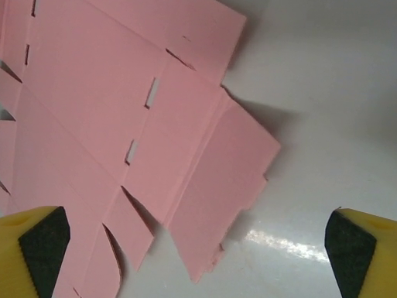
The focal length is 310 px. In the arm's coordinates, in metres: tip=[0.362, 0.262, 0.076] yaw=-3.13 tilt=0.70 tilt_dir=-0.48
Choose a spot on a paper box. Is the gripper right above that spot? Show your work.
Paper box: at (101, 83)
Spot straight below the gripper: (274, 168)
Gap right in the image: about -0.127 m
Gap up in the image: about 0.034 m
Image right, in the arm's axes = (cos(yaw), sin(yaw)) = (cos(-3.13), sin(-3.13)) = (-1.000, -0.012)
Image up, in the arm's axes = (-sin(yaw), cos(yaw)) = (0.012, -1.000)
Move = gap right * image right + gap up * image up = -0.127 * (-1.000, -0.012) + 0.034 * (0.012, -1.000) = (0.127, -0.032) m
New position = tip + move = (0.362, 0.262) + (0.127, -0.032) = (0.489, 0.230) m
Distance to move = sqrt(0.127^2 + (-0.032)^2) = 0.131 m
Lined up (within 0.02 m)? 0.131 >= 0.02, so no
